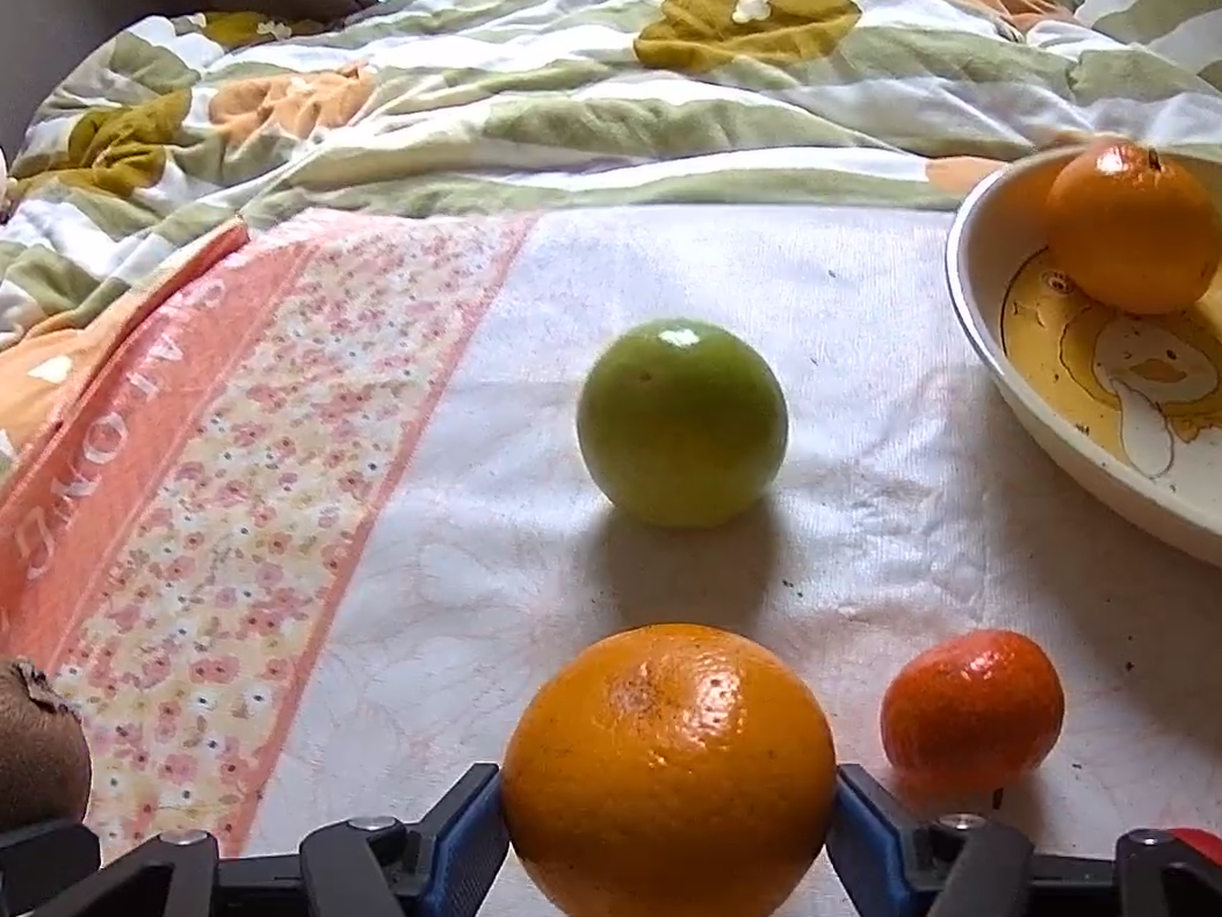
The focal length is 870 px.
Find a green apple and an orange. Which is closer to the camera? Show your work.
Green apple: at (682, 416), depth: about 20.3 cm
Orange: at (670, 772), depth: about 11.5 cm
Comparison: 11.5 < 20.3
Closer: orange
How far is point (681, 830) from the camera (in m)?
0.113
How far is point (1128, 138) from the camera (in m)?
0.611
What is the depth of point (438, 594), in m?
0.236
